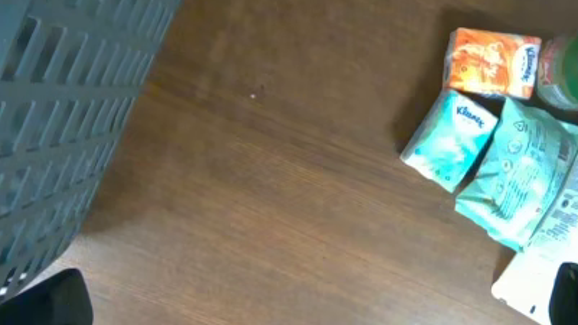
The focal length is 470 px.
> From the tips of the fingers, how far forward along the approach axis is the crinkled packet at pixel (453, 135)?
27.7 centimeters
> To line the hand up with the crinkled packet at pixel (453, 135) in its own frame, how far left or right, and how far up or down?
Right 10.7 centimeters; down 10.6 centimeters
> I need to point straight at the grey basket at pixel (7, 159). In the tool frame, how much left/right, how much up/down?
Left 14.6 centimeters; down 3.6 centimeters
